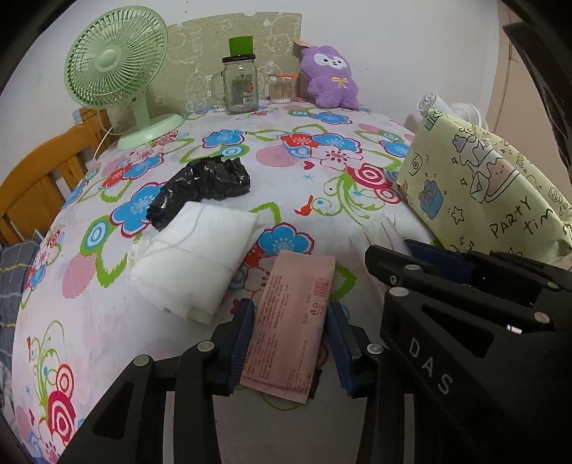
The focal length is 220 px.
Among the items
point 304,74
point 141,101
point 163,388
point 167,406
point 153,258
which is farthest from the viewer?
point 304,74

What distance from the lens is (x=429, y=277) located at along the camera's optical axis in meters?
0.072

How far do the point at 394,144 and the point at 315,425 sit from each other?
0.383 m

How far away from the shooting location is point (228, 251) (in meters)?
0.135

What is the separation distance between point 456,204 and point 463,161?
0.035m

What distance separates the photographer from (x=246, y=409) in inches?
3.60

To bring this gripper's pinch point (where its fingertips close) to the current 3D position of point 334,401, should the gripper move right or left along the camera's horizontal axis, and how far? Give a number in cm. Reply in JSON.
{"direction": "right", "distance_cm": 2.4}

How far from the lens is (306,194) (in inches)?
8.03

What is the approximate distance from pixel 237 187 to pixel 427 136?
0.177 m

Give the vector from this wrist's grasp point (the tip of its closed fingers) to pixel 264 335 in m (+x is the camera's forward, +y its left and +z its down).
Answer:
(-0.018, 0.013, 0.012)

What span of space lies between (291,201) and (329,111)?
36.4 cm

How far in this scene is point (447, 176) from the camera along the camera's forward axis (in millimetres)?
133

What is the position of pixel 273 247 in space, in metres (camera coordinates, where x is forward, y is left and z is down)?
(0.163, 0.011, -0.002)

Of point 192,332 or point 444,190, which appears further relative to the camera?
point 444,190

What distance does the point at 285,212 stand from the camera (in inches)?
7.39

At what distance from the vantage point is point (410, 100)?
1.957ft

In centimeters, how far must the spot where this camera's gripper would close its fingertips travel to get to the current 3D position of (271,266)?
3.3

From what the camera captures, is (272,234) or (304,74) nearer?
(272,234)

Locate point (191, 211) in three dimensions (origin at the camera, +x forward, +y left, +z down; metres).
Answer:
(0.153, 0.073, -0.028)

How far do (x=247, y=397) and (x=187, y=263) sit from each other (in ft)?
0.276

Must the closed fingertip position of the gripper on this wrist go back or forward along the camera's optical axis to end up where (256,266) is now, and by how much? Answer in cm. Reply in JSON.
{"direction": "forward", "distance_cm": 2.1}

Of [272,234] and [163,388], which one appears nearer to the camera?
[163,388]

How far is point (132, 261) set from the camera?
0.120 meters

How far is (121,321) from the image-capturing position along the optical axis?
11.8 centimetres

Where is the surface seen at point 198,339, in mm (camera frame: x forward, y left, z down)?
(116, 54, 54)

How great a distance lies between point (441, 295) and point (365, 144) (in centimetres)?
29.7

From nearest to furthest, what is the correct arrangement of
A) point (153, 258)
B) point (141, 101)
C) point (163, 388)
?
point (163, 388) → point (153, 258) → point (141, 101)
